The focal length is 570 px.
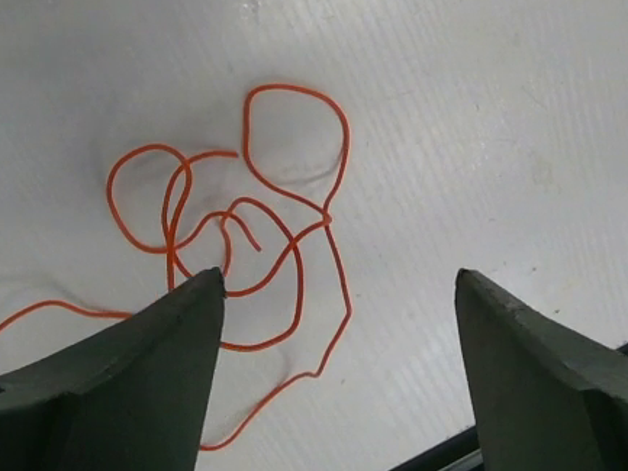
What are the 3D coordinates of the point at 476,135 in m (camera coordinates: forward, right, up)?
(0.228, 0.067, 0.041)

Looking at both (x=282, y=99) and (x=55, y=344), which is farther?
(x=55, y=344)

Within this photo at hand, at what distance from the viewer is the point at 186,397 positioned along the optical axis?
0.12 m

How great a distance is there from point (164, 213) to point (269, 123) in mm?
52

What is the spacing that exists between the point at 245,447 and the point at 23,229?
13.6cm

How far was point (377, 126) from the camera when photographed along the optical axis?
219mm

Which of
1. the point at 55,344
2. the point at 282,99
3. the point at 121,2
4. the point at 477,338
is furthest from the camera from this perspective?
the point at 55,344

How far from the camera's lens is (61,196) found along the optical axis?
0.21 m

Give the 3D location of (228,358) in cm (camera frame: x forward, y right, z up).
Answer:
(24.7, -3.6, -5.2)

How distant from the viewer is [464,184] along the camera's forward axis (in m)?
0.24

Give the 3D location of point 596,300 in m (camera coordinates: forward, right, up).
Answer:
(0.273, 0.139, -0.032)

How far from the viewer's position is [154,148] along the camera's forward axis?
0.681 feet

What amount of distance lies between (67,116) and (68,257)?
5.3cm

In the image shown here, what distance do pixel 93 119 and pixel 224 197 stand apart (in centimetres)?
5.3

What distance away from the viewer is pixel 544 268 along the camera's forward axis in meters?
0.26

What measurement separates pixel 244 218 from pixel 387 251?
62mm

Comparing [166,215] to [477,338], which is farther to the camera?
[166,215]

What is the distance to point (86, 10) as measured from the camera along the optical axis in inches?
7.35

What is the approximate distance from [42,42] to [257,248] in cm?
10.4

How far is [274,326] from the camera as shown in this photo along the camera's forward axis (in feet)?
0.80

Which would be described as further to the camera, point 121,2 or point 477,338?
point 121,2

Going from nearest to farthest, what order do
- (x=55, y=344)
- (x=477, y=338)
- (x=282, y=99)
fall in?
(x=477, y=338)
(x=282, y=99)
(x=55, y=344)

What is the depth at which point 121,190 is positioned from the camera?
21.1cm
